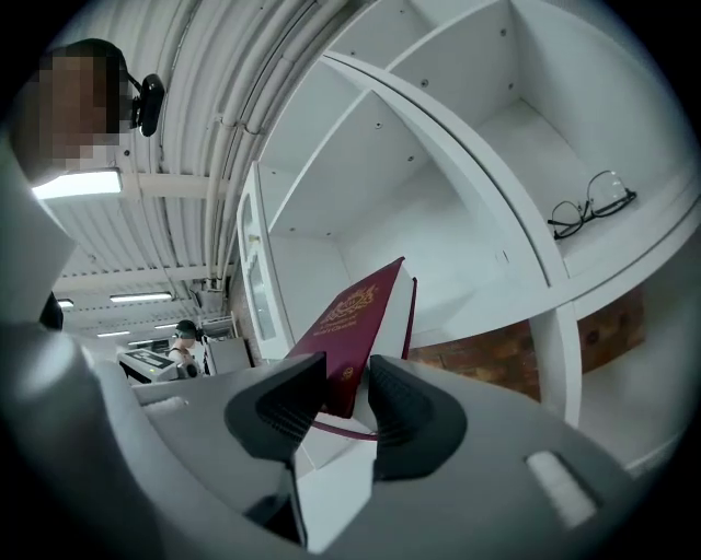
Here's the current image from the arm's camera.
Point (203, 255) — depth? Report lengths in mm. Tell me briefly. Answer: Roughly 2178 millimetres.
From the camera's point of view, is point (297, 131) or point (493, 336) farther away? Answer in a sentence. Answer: Point (297, 131) is the more distant one.
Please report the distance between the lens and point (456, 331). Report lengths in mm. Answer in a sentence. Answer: The depth is 121 millimetres.
